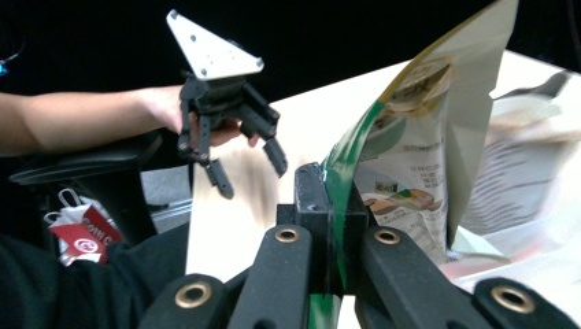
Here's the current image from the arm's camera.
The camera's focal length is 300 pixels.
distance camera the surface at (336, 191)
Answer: 80 mm
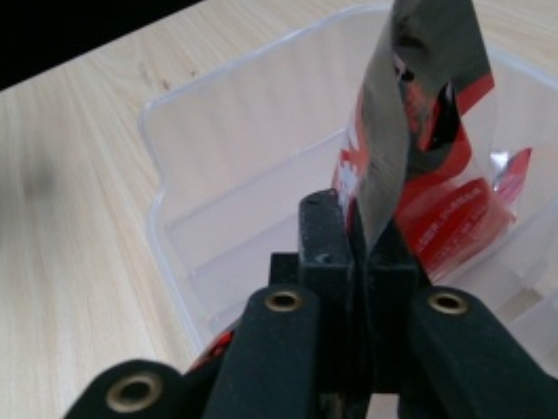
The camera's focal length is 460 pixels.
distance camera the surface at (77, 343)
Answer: 237 mm
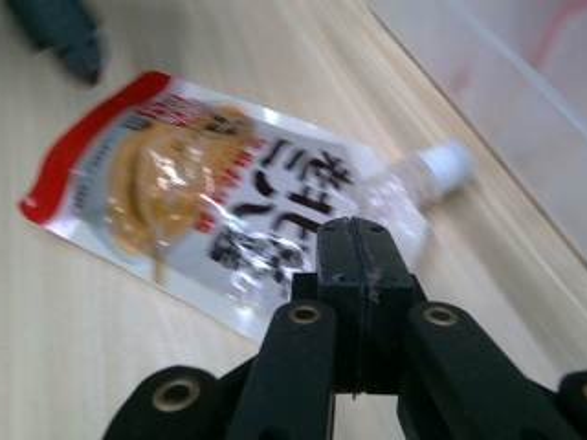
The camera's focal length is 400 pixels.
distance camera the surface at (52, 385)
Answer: 147 mm
